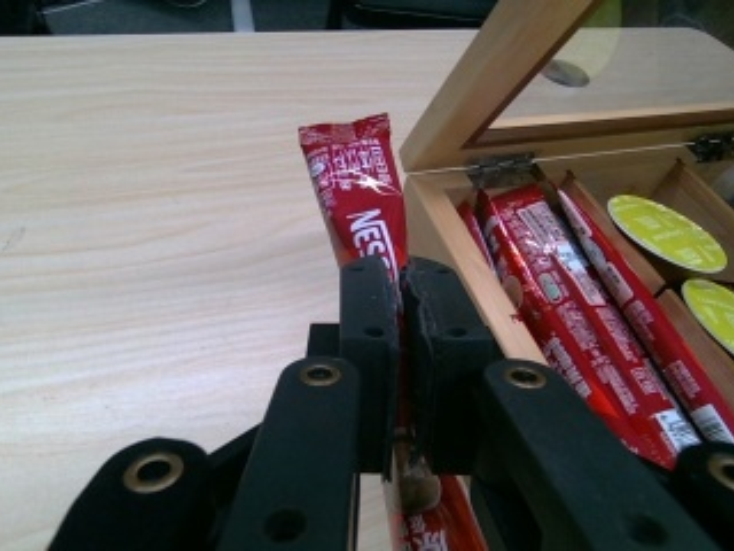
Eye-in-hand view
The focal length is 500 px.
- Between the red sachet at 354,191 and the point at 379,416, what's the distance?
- 0.056 m.
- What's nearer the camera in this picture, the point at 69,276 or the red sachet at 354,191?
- The red sachet at 354,191.
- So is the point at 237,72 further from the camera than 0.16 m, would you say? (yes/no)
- Yes.
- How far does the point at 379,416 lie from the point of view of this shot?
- 0.076 m.
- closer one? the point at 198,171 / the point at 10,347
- The point at 10,347.
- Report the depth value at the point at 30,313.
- 0.230 m.
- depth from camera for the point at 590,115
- 0.225 m.
